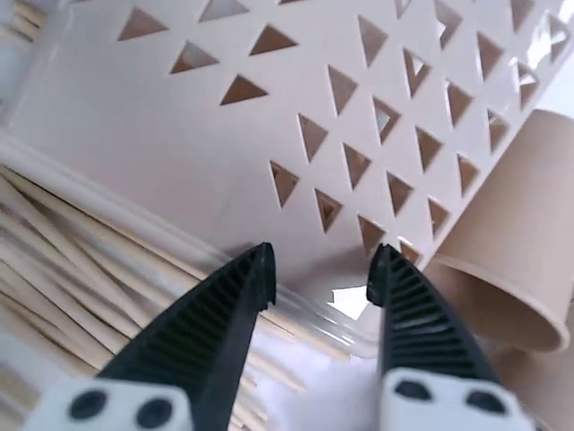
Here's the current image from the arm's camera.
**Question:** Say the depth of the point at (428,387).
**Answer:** Somewhere near 7.9 centimeters.

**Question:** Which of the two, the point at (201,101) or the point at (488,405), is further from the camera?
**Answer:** The point at (201,101) is deeper.

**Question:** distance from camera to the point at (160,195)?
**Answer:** It's about 13.9 centimeters away.

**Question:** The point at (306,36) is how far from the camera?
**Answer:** 13.8 centimeters, roughly.

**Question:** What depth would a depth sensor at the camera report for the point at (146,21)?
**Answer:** About 13.1 centimeters from the camera.

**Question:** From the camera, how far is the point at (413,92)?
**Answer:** Depth: 14.6 centimeters.

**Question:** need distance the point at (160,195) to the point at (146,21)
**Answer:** approx 5.6 centimeters

